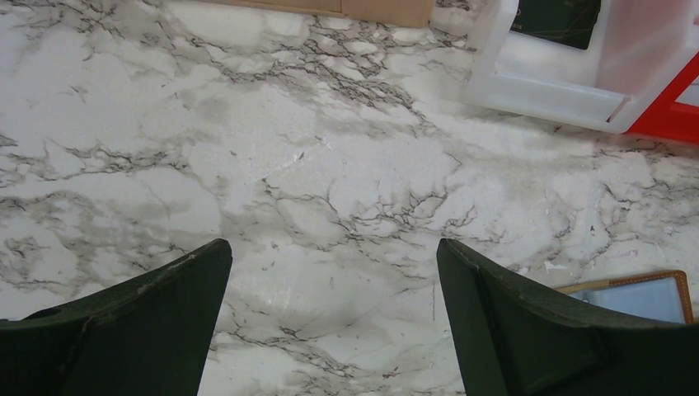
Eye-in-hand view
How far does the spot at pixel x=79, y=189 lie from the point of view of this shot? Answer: about 28.8 centimeters
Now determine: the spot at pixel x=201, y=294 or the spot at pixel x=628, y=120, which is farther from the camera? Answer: the spot at pixel x=628, y=120
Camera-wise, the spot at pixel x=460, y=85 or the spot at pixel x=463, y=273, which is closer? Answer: the spot at pixel x=463, y=273
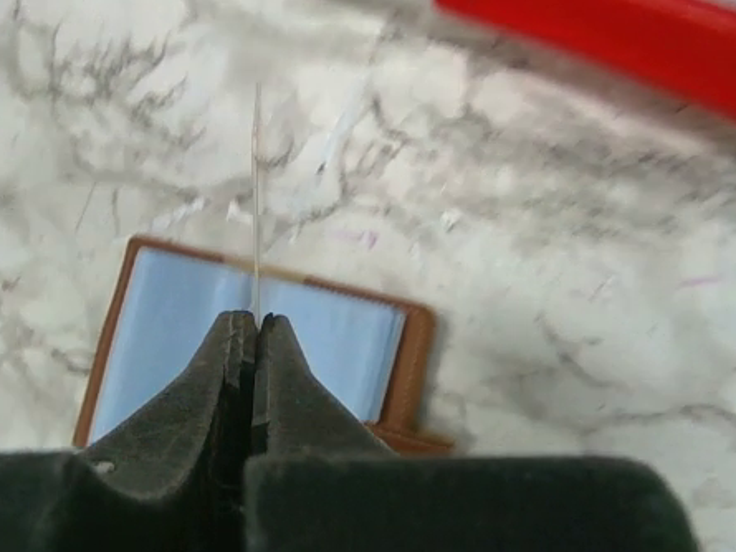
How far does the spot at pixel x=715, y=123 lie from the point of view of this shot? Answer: about 23.4 centimeters
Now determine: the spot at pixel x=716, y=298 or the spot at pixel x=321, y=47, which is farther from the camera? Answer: the spot at pixel x=321, y=47
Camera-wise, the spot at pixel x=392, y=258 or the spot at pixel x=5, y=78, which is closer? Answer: the spot at pixel x=392, y=258
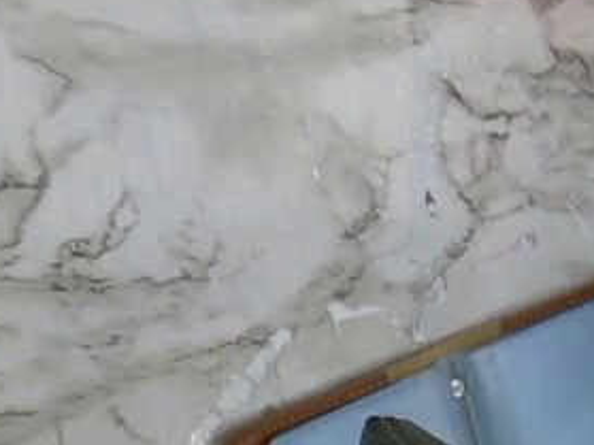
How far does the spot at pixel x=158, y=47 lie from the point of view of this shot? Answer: about 27.1 centimeters
